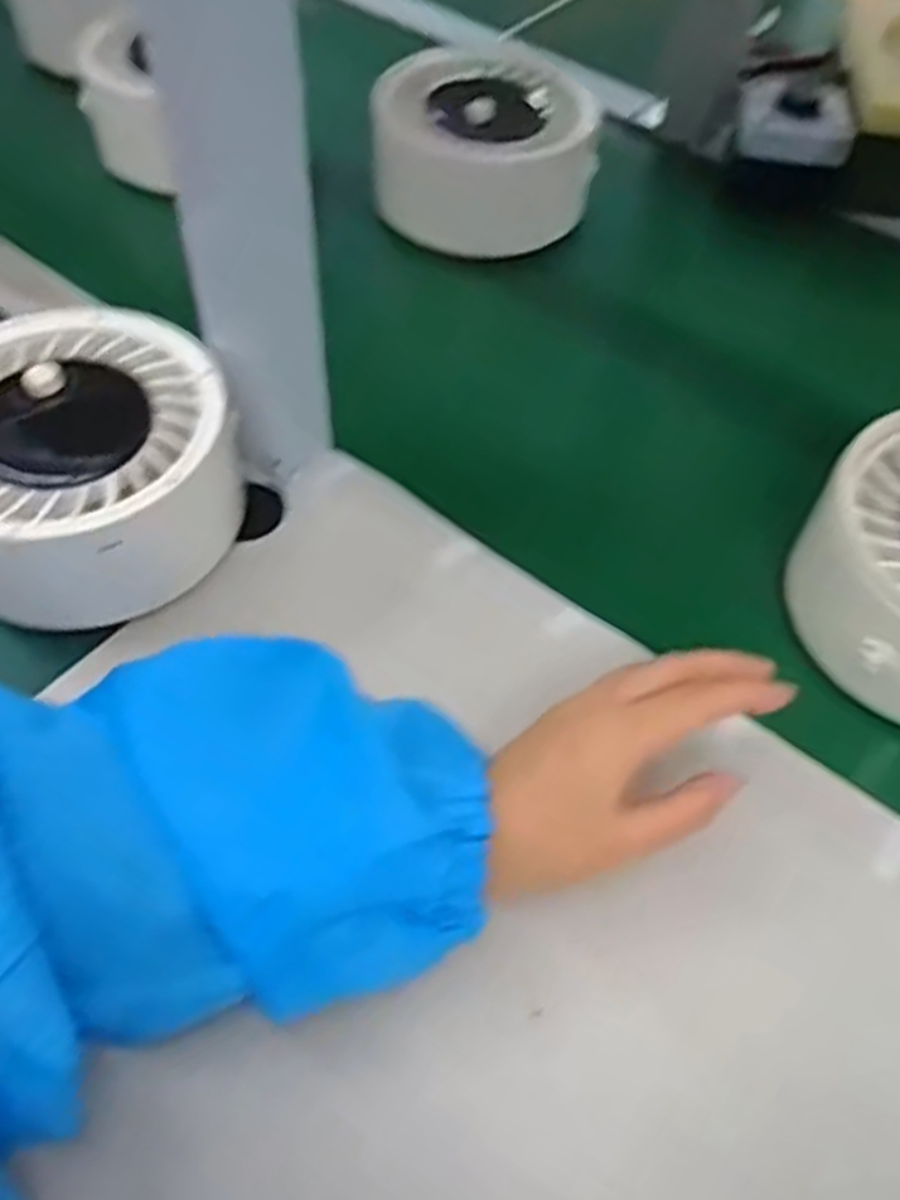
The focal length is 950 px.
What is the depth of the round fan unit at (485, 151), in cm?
63.1
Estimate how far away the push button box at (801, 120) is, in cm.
64.0
